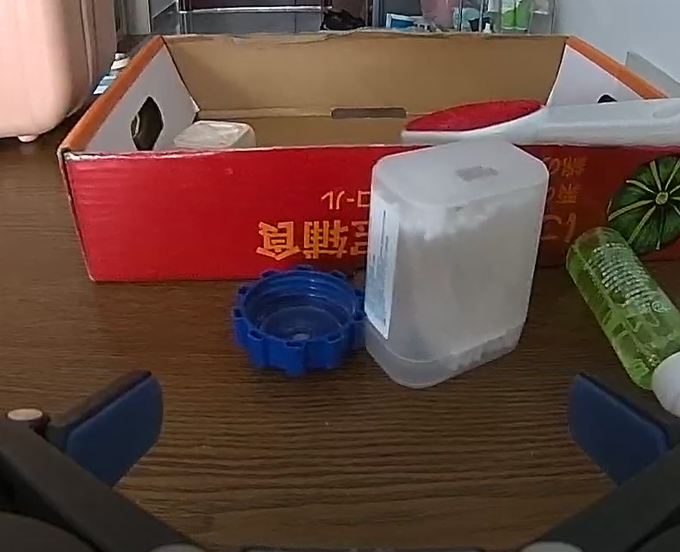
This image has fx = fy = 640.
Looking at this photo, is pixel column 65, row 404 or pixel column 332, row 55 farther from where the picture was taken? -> Farther: pixel column 332, row 55
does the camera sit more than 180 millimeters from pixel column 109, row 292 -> Yes
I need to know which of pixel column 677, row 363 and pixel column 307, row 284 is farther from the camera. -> pixel column 307, row 284
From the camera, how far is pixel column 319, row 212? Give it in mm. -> I'd estimate 279 millimeters.
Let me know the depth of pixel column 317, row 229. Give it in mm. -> 284 millimeters or so.
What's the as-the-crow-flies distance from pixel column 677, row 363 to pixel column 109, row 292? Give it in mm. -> Somewhere around 248 millimeters.
